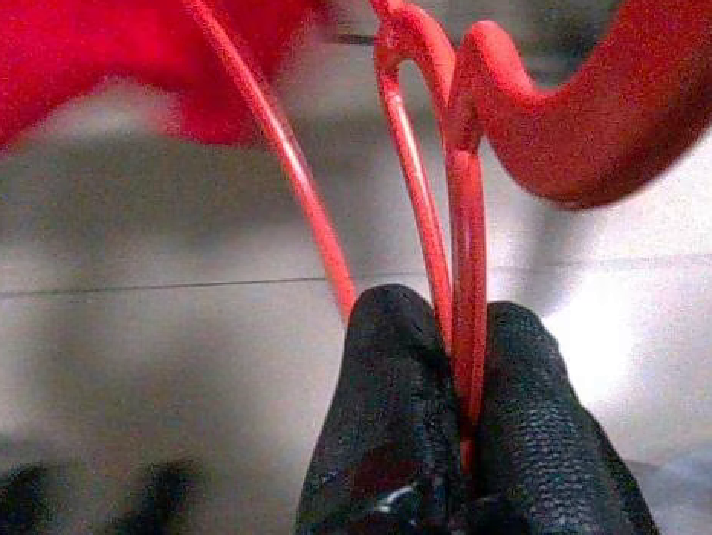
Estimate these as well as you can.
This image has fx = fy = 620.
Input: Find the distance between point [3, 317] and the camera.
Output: Roughly 930 mm.
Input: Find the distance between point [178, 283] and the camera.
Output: Roughly 925 mm.
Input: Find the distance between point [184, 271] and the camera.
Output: Roughly 932 mm.
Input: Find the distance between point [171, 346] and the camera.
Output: Roughly 883 mm.
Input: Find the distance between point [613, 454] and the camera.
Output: Roughly 63 mm.
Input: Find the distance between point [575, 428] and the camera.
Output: Roughly 62 mm.
